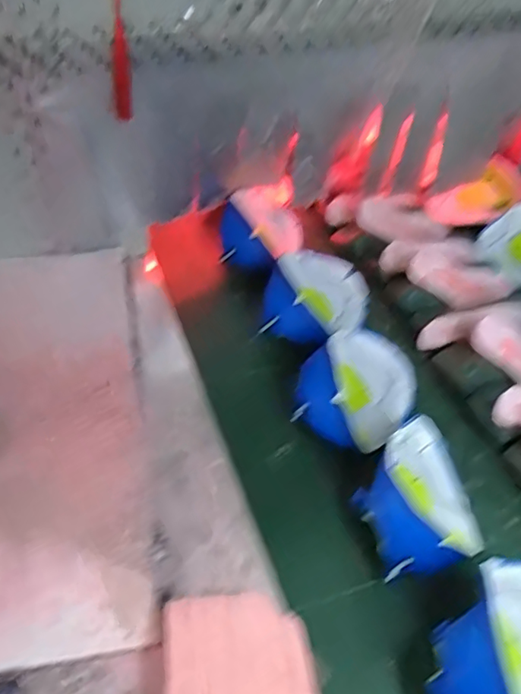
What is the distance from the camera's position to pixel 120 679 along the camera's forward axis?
1.613 feet

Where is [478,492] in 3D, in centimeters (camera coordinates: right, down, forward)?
(26.4, 17.6, 70.3)

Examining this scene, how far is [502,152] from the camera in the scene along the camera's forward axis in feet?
3.458

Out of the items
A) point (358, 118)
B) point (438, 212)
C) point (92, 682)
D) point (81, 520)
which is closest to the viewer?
point (92, 682)

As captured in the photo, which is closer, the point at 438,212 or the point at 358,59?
the point at 358,59

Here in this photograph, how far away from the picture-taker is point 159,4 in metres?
0.636

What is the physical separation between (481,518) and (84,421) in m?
0.482

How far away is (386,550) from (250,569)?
0.144m

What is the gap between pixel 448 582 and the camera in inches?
23.43

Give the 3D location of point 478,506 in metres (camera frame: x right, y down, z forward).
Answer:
(0.258, 0.189, 0.691)

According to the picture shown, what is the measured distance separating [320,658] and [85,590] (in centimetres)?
23.4

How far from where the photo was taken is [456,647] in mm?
516

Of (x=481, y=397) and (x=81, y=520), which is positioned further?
(x=481, y=397)

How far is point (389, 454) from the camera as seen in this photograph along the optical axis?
2.102ft

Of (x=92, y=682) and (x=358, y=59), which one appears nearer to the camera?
(x=92, y=682)

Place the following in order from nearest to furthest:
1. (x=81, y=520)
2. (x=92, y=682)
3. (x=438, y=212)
(x=92, y=682) < (x=81, y=520) < (x=438, y=212)

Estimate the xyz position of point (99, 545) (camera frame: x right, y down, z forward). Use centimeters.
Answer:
(-16.6, 20.3, 56.3)

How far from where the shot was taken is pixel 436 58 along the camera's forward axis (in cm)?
84.6

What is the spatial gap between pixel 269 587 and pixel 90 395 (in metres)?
0.307

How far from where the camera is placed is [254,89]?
775mm

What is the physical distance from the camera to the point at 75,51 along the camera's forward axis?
62.6 centimetres

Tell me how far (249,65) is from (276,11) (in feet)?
0.237

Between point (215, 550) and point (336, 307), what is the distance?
43.7 cm
